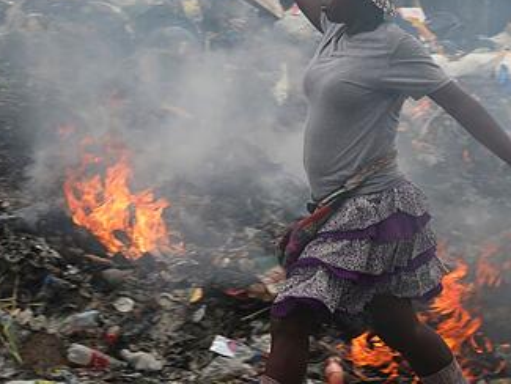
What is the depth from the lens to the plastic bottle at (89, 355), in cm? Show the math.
Opposite edges: (66, 353), (112, 362)
Real size parallel to the image plane ≈ 17.7 cm
Size in the image = √((112 - 66)² + (362 - 353)²) = 47 px
Focal length ≈ 1290 px
Distance from the camera = focal length × real size / size in the image = 1290 × 17.7 / 47 = 485.8 cm
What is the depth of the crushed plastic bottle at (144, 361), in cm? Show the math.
Opposite edges: (122, 358), (163, 363)
Real size parallel to the image plane ≈ 15.8 cm
Size in the image = √((163 - 122)² + (363 - 358)²) = 41 px
Distance from the camera = focal length × real size / size in the image = 1290 × 15.8 / 41 = 497.1 cm
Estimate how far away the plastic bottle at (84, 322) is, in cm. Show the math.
Opposite edges: (61, 326), (101, 318)
Real size parallel to the image plane ≈ 16.1 cm
Size in the image = √((101 - 61)² + (326 - 318)²) = 41 px
Distance from the camera = focal length × real size / size in the image = 1290 × 16.1 / 41 = 506.6 cm
